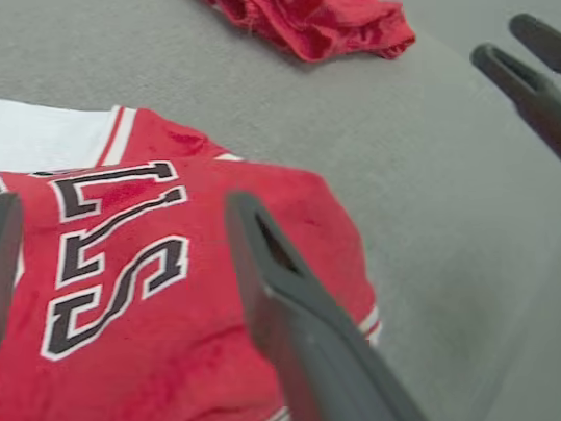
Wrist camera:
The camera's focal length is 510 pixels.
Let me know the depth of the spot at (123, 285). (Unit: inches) Around 7.8 in
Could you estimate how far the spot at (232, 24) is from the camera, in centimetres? Around 42.9 cm
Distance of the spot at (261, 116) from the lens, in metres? Around 0.365 m
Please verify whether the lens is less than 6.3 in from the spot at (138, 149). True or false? False
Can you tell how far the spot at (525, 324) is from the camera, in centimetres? Around 35.6 cm
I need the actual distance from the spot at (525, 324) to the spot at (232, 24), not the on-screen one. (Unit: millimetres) Around 295 mm
